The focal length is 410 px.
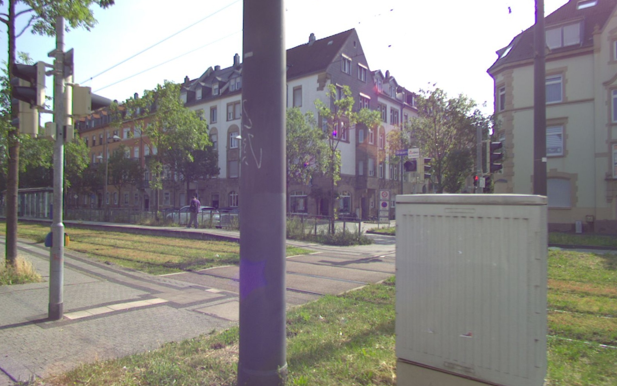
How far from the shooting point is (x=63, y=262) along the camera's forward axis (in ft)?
30.7

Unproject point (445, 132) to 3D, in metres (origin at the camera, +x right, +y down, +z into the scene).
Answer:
(8.07, -3.46, 25.01)

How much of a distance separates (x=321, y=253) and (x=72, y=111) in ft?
31.6

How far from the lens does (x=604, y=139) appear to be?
92.7ft

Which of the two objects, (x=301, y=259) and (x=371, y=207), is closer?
(x=301, y=259)

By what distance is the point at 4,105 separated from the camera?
23.3 feet

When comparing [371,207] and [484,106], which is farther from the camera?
[371,207]

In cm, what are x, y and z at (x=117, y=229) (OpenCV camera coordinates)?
(-1047, 195, 2143)

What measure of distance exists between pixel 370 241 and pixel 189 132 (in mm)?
11239

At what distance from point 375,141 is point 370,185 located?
5052mm

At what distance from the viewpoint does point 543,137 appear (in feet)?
40.2

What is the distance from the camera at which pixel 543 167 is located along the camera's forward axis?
12285mm

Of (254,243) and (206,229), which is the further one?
(206,229)

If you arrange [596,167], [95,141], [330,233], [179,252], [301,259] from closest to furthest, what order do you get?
[301,259]
[179,252]
[330,233]
[596,167]
[95,141]

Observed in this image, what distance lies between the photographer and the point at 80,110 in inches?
200

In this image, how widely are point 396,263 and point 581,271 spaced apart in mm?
4065

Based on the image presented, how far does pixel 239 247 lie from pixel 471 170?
1451 cm

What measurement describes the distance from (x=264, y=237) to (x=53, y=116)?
12.9 meters

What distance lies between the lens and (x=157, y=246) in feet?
48.4

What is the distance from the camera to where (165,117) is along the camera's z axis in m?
21.0

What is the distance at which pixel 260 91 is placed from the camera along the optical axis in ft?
8.74

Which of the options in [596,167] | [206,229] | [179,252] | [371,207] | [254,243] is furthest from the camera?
[371,207]

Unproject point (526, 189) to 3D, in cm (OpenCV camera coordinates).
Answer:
(112, -2, 223)
